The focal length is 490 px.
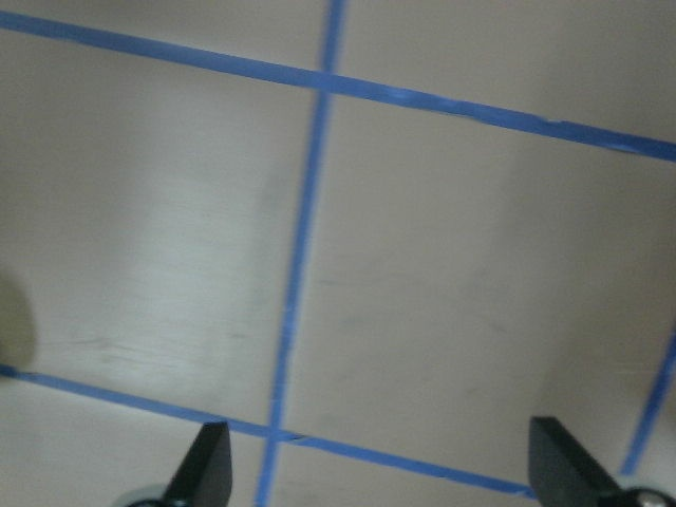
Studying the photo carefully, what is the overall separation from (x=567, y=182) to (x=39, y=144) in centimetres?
32.1

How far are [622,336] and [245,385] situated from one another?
0.802 ft

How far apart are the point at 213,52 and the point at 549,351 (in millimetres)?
272

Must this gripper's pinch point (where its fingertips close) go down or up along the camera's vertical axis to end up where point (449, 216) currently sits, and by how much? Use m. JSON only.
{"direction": "up", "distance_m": 0.080}

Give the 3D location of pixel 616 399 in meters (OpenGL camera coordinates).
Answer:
(0.176, -0.094, -0.313)

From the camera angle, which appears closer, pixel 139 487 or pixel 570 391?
pixel 570 391

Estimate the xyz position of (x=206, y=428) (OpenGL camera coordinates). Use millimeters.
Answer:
(-38, -50, -140)

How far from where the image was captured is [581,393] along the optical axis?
31.4 centimetres

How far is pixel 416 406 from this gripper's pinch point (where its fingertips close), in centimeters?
17.8

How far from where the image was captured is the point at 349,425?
33.7cm

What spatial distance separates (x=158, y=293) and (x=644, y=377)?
12.44 inches

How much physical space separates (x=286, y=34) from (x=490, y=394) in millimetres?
254

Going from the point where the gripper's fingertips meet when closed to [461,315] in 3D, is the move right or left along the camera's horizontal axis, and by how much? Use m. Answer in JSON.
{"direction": "right", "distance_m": 0.064}

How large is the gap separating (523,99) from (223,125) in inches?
6.79

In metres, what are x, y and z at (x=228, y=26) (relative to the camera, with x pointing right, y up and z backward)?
(-0.063, 0.128, -0.278)

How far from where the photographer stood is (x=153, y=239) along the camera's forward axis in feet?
1.04

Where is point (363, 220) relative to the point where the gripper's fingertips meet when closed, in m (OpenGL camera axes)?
(0.003, 0.078, -0.139)

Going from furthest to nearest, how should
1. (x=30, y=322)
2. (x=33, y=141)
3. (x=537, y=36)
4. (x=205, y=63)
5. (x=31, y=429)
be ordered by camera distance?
(x=31, y=429) → (x=30, y=322) → (x=33, y=141) → (x=205, y=63) → (x=537, y=36)

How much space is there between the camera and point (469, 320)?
309mm

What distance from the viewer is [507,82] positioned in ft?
0.89

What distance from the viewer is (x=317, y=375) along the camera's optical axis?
0.33 meters

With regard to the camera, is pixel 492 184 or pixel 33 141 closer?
pixel 492 184

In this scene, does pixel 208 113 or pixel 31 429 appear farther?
pixel 31 429

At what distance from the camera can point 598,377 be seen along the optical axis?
0.31 metres

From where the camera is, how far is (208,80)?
0.941 ft

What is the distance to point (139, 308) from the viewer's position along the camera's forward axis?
33.0 cm

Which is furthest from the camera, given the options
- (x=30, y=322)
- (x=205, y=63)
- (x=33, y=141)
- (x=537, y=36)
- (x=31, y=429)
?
(x=31, y=429)
